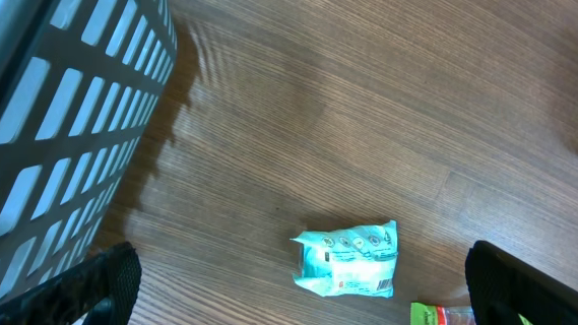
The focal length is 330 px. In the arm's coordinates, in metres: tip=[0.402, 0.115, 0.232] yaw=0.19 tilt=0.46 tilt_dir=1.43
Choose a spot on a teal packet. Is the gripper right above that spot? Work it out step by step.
Teal packet: pixel (347, 264)
Where the gripper would land: (265, 171)
Error right in the picture ≈ 0.077 m
Error up in the picture ≈ -0.085 m
Picture right, in the arm's axes = (cos(yaw), sin(yaw)) = (cos(0.19), sin(0.19)) = (0.982, 0.189)
Picture up, in the arm's axes = (-sin(yaw), cos(yaw)) = (-0.189, 0.982)
Move = error right × picture right + error up × picture up = 0.077 × (0.982, 0.189) + (-0.085) × (-0.189, 0.982) = (0.092, -0.069) m
Target = tip + move = (0.402, 0.115) + (0.092, -0.069) = (0.494, 0.046) m
Length of the move = √(0.092² + (-0.069)²) = 0.115 m
Lined up (within 0.02 m)? 0.115 ≥ 0.02, so no
